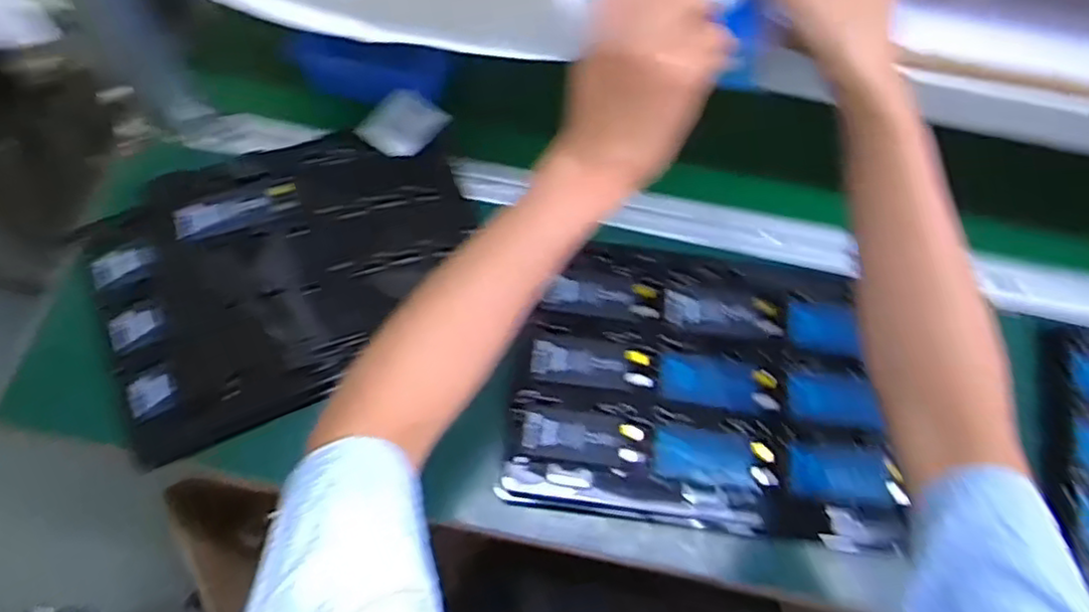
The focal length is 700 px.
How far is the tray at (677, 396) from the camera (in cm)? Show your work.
Edges: (506, 440), (908, 498)
Physical size ≈ 34.5 cm
Size in pixels = √((908 - 506)² + (498 - 440)²) = 406 px
Distance from the camera = focal length · physical size / size in pixels = 700 · 34.5 / 406 = 59.5 cm
